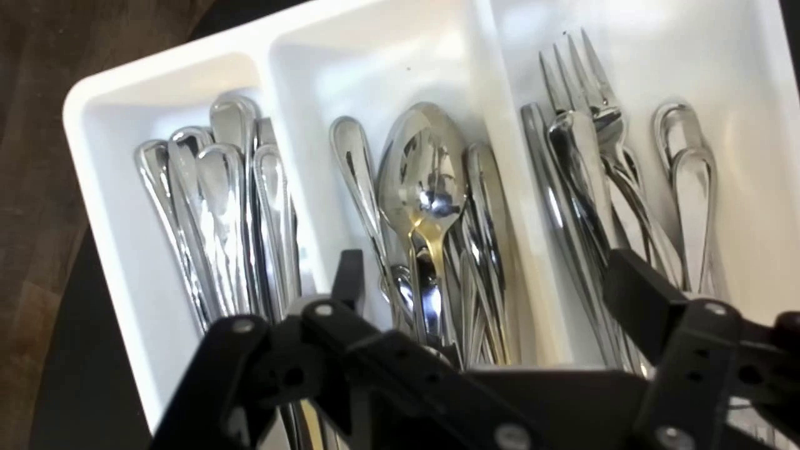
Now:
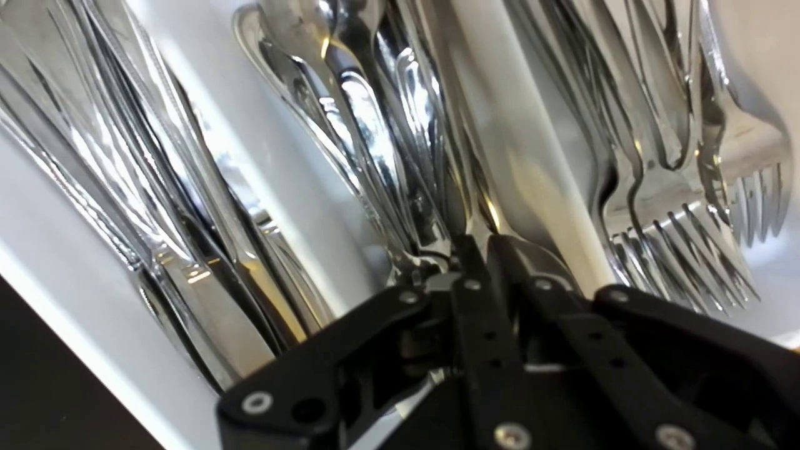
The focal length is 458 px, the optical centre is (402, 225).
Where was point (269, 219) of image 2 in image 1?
hidden
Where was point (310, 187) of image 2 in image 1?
hidden
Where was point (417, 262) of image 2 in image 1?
hidden
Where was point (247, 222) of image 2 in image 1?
hidden
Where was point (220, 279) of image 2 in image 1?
hidden
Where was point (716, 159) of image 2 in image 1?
hidden
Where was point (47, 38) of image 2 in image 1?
[221, 173]
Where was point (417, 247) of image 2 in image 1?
hidden
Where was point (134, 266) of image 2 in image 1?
hidden
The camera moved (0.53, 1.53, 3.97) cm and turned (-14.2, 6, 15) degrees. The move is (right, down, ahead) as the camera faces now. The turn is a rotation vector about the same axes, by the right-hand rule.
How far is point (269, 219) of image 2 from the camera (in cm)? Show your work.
In image 1: hidden, so can't triangulate
Depth by eye: about 19.0 cm
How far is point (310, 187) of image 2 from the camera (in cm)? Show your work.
In image 1: hidden, so can't triangulate
Depth by eye: about 17.8 cm
